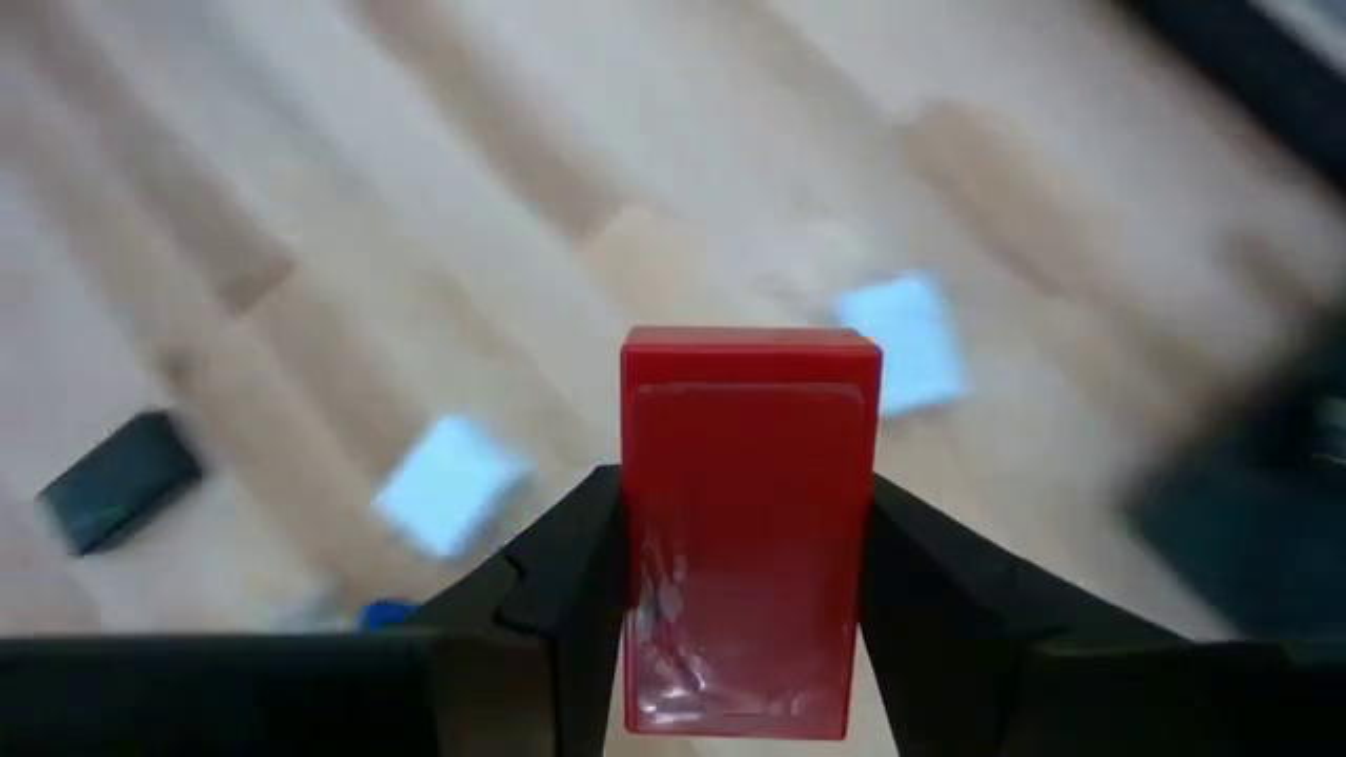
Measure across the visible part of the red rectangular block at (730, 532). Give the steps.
Physical span ~ 3.1 cm
Edge pixels: (632, 530), (861, 535)
Span in the image = sqrt((861 - 632)**2 + (535 - 530)**2) = 229 px
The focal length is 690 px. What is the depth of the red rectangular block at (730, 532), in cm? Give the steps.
Depth = focal length * physical span / span in the image = 690 * 3.1 / 229 = 9.3 cm
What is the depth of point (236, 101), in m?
0.32
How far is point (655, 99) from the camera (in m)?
0.29
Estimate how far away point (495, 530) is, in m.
0.29
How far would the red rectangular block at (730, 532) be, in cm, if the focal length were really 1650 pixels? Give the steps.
Depth = focal length * physical span / span in the image = 1650 * 3.1 / 229 = 22.3 cm
